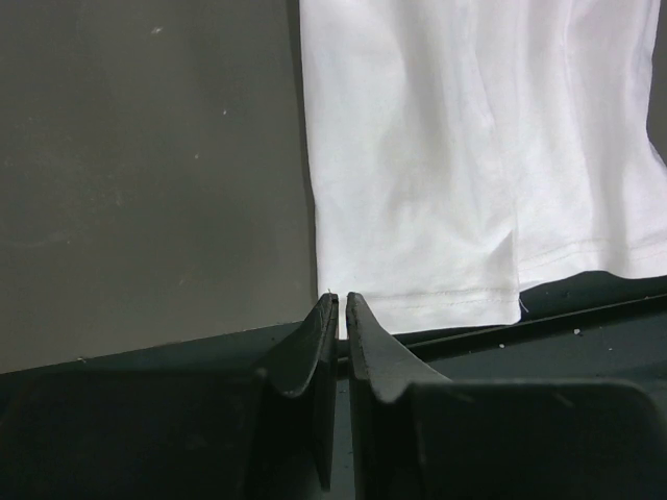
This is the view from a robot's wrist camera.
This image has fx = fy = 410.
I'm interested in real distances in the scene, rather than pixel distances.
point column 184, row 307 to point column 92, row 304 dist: 1.7 in
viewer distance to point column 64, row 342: 7.7 in
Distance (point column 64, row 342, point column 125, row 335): 1.1 in
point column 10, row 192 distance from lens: 6.7 in
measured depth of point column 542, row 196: 8.5 in
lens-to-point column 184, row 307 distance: 8.0 in
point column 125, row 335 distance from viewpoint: 7.9 in
